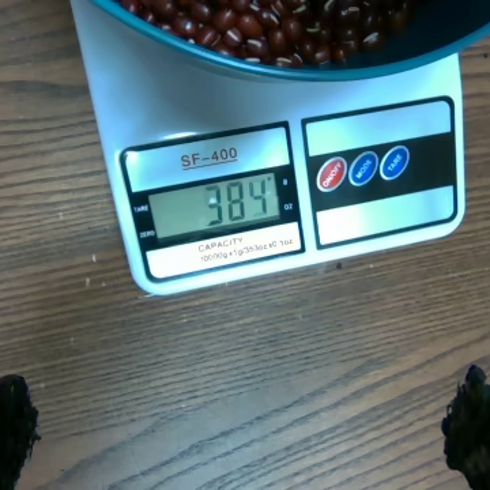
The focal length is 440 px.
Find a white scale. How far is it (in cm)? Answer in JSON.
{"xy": [281, 176], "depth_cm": 18.4}
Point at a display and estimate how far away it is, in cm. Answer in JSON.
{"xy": [236, 203], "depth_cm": 18.4}
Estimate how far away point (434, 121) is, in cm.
19.0
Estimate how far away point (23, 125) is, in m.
0.18
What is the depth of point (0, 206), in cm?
18.6
